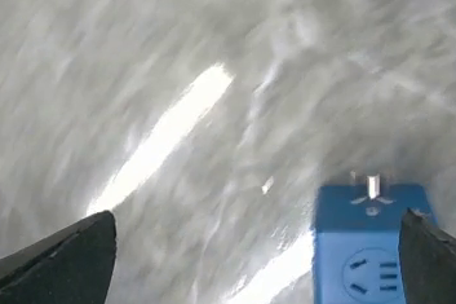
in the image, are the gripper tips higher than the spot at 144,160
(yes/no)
No.
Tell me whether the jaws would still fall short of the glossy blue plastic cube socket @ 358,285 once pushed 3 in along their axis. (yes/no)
no
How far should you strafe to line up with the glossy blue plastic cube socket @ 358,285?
From here, 0.047 m to the right.
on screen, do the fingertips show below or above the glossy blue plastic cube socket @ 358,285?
In the picture, the fingertips are above the glossy blue plastic cube socket @ 358,285.
